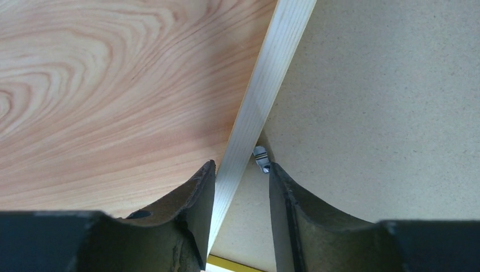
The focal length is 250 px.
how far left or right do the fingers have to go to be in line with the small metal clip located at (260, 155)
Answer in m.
Around 0.011 metres right.

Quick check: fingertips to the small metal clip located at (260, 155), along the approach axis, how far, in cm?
Still 0.6 centimetres.

